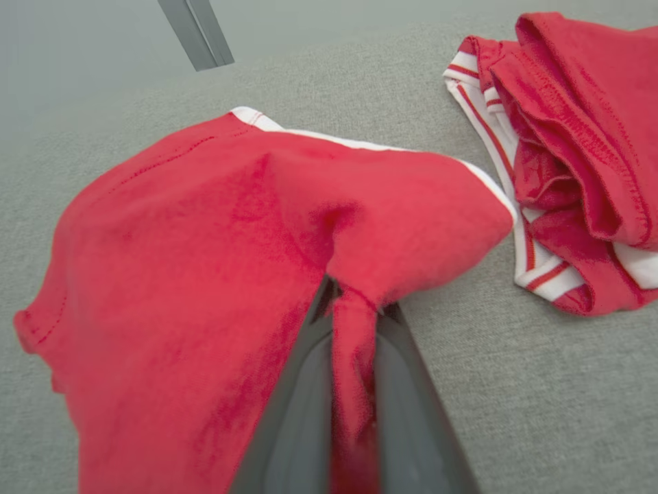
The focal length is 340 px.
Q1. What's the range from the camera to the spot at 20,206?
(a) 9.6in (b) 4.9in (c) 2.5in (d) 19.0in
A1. a

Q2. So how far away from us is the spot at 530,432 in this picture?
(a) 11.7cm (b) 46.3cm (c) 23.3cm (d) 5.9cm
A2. a

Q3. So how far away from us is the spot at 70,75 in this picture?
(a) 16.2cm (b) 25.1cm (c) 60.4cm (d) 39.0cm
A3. c

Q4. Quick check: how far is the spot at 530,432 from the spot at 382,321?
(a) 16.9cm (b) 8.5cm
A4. b

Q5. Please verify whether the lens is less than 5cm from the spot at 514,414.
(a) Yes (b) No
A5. b

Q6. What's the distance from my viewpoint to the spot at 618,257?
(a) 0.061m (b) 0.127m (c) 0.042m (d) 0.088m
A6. b

